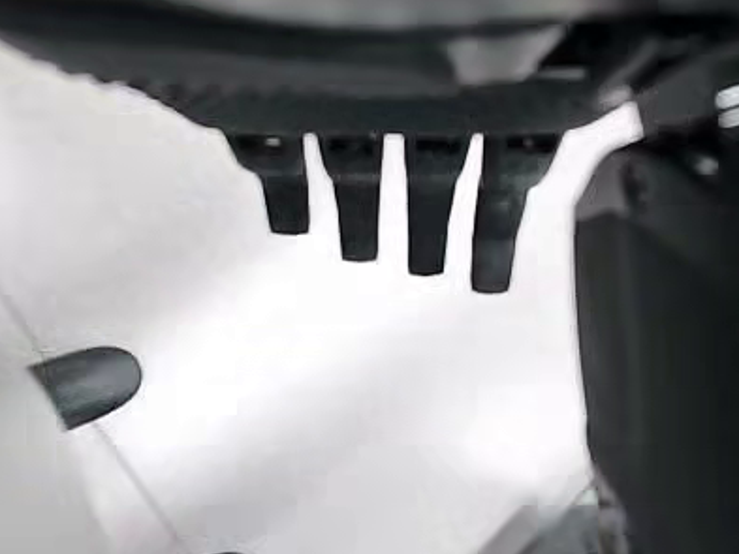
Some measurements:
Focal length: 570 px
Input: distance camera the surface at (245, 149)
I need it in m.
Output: Around 0.118 m.
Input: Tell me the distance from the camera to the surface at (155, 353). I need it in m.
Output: Around 0.549 m.
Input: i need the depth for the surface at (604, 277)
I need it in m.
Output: Around 0.074 m.
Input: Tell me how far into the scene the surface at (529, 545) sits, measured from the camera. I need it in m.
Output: Around 0.656 m.
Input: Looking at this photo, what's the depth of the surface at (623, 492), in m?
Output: Around 0.082 m.
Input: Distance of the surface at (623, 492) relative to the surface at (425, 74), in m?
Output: Around 0.065 m.
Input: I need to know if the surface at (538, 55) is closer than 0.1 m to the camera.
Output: Yes.
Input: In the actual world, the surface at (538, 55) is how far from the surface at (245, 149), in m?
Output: Around 0.069 m.
